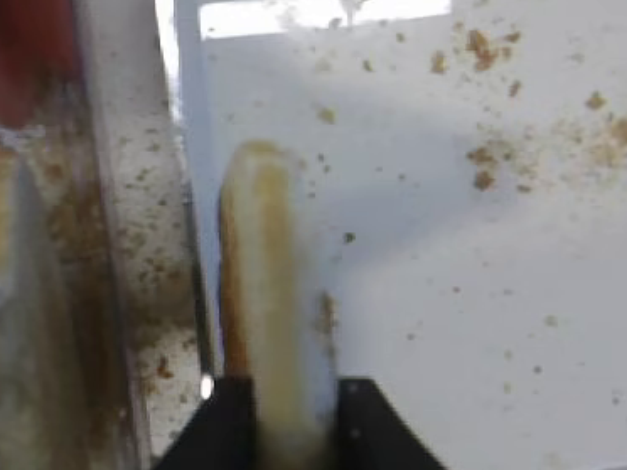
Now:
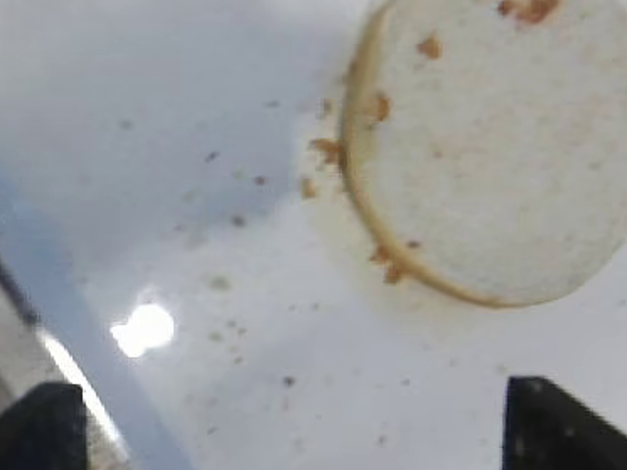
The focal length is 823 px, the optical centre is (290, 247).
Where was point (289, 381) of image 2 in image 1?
[352, 238]
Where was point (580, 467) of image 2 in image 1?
on the gripper
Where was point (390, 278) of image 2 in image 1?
[479, 182]
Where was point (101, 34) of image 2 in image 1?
out of view
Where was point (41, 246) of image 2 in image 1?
[187, 10]
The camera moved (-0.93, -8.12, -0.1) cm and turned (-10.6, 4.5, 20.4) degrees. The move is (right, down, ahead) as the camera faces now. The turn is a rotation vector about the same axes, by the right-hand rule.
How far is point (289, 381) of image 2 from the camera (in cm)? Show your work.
Match in image 1: (352, 238)
Lens distortion: small
With the camera's turn undone = (352, 238) rotated by (10.6, -4.5, -20.4) degrees = (255, 77)
Disparity in y = 77 - 381 = -304 px
Pixels from centre = 77 - 247 = -170 px
Depth = (focal length * move down - pixels from centre * move ahead) / disparity = (823 * (-8.12) - (-170) * (-0.1)) / (-304) = (-6682.76 - 17) / (-304) = -6699.76 / (-304) = 22.0 cm
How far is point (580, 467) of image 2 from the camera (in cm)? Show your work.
Match in image 1: it moves with the camera, so can't triangulate
Depth by eye ≈ 9.0 cm
